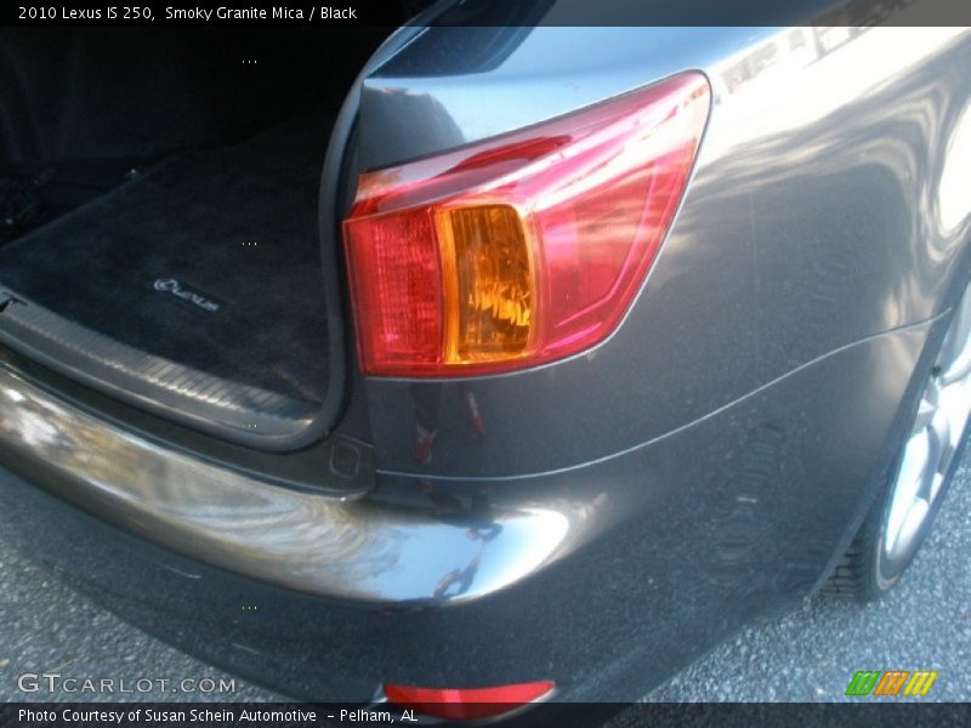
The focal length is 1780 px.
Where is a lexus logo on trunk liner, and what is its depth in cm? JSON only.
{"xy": [186, 294], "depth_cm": 227.5}
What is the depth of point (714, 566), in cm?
184.1
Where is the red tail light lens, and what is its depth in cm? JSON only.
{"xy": [518, 237], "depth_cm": 158.1}
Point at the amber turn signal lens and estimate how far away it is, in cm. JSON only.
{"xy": [484, 283], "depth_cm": 160.5}
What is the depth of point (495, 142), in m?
1.586
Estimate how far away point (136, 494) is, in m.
1.824
